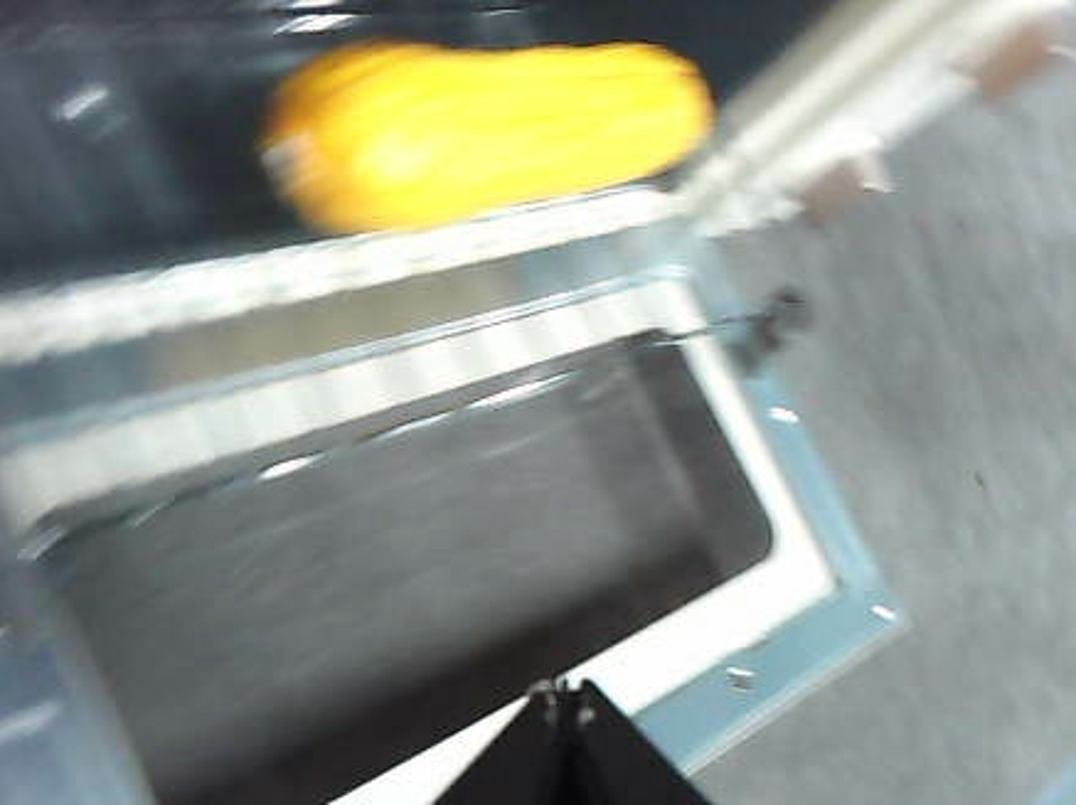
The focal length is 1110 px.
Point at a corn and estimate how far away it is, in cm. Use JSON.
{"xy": [488, 126], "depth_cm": 27.9}
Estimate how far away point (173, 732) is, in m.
0.293
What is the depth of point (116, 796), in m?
0.281
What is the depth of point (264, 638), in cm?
31.5
